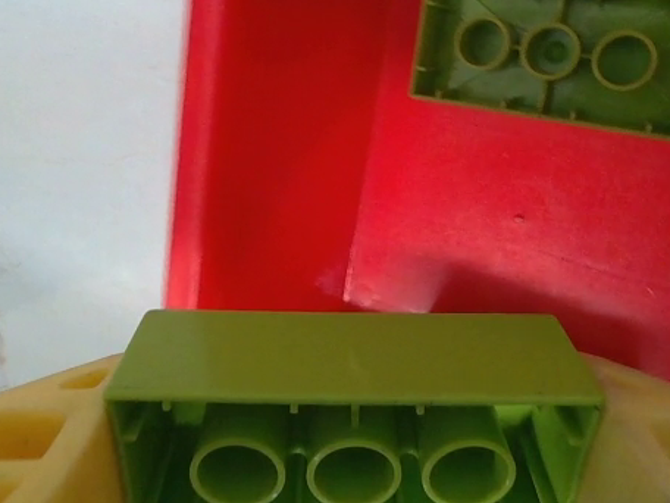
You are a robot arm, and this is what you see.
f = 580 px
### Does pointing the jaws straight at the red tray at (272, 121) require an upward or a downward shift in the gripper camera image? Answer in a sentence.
That's a move up.

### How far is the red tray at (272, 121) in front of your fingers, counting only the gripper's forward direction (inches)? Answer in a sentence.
The red tray at (272, 121) is 2.0 inches ahead.

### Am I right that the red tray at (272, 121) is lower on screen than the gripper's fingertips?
No.

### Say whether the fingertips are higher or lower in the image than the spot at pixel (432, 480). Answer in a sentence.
In the image, the fingertips appear higher than the spot at pixel (432, 480).

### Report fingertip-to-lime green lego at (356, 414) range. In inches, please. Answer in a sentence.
Distance is 0.8 inches.

